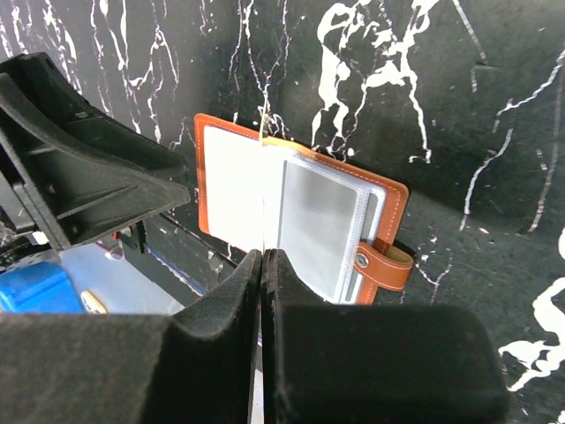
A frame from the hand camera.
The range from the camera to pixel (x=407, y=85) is 6.5 inches.
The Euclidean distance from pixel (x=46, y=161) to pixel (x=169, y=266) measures 9.2 inches.
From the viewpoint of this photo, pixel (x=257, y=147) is 9.0 inches away.
